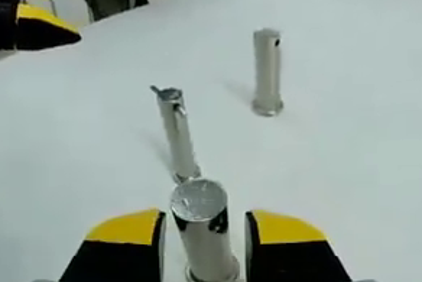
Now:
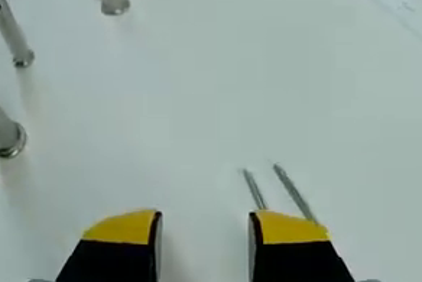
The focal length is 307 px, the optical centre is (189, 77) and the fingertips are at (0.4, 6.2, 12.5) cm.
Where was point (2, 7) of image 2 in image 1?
[180, 108]
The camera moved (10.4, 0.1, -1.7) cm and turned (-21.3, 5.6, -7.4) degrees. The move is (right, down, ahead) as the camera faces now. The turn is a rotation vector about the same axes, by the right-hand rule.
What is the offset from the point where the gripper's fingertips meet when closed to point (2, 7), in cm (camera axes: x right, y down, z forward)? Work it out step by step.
In image 1: (180, 108)
Lens distortion: too large to triangulate
Depth by eye ≈ 17.2 cm
Right of the camera ≈ -12.4 cm
Down from the camera ≈ -4.6 cm
From the fingertips = (right, down, depth) - fingertips = (-12.4, -4.6, 17.2) - (0.4, 6.2, 12.5) = (-12.8, -10.8, 4.7) cm
Between the fingers? no
